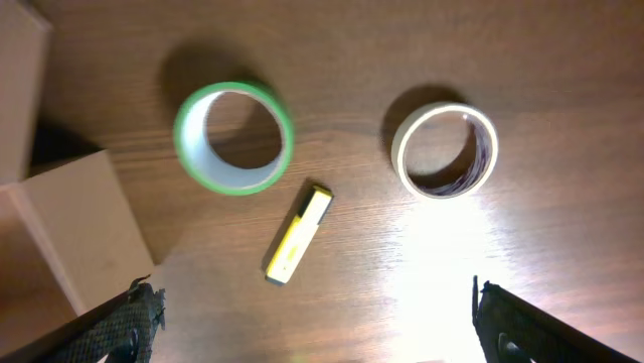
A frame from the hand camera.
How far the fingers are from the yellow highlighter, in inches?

9.0 in.

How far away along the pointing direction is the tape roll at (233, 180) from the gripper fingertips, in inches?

7.1 in.

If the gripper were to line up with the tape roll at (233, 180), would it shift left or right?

Left.

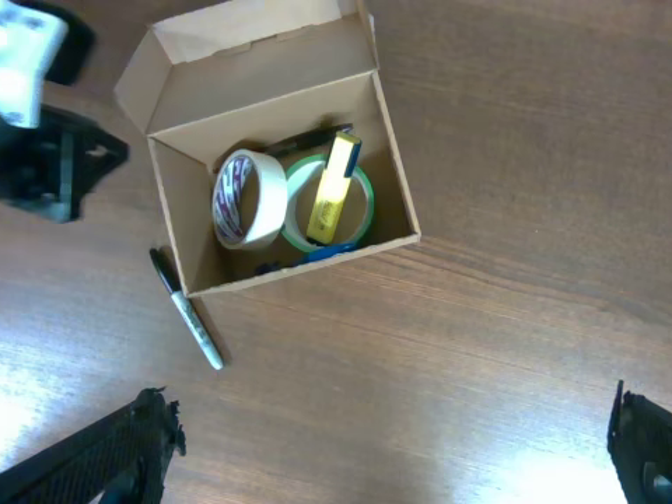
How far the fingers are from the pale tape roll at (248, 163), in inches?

13.9 in.

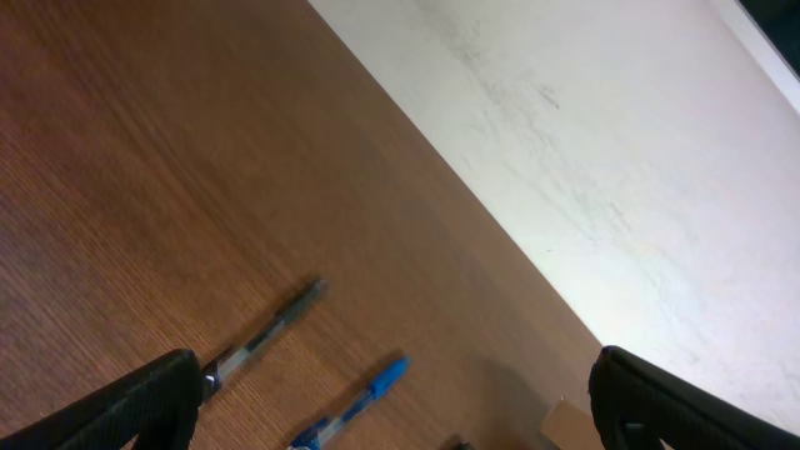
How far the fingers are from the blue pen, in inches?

6.9 in.

